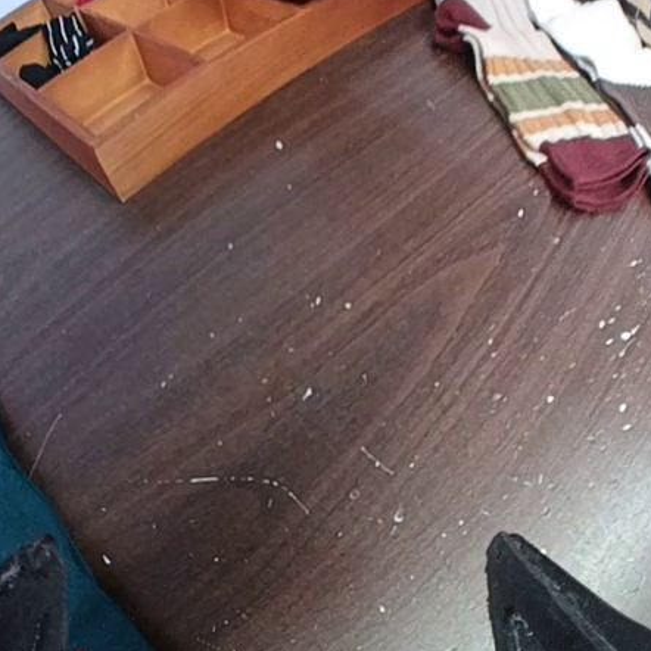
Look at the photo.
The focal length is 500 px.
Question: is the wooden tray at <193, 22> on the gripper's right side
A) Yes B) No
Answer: B)

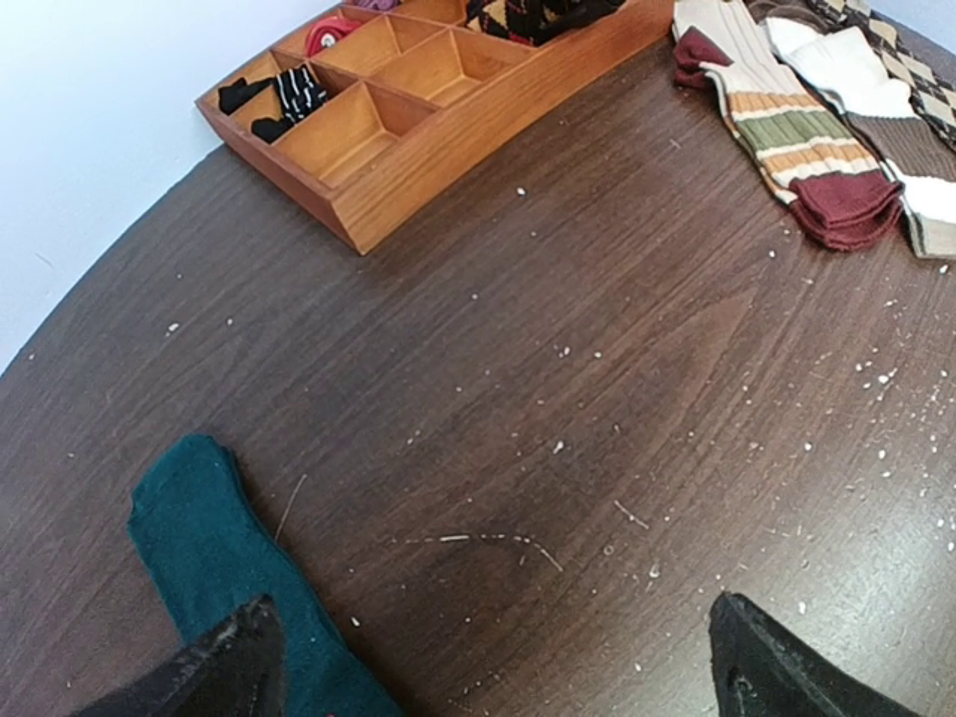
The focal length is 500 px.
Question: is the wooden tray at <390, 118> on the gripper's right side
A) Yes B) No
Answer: B)

